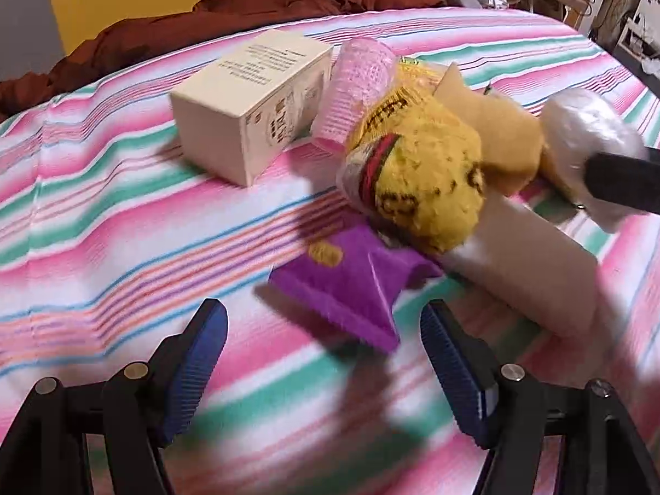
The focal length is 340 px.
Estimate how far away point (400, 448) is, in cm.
10.7
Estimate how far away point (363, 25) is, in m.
0.325
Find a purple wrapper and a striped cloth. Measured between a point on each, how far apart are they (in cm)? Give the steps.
Purple wrapper: pixel (350, 278), depth: about 12.0 cm
Striped cloth: pixel (70, 243), depth: about 15.7 cm
Offset across the image: about 15.8 cm
Depth offset = 15.7 - 12.0 = 3.7 cm
Distance = sqrt(offset across the image^2 + depth offset^2) = sqrt(15.8^2 + 3.7^2) = 16.2 cm
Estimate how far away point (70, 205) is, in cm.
17.1
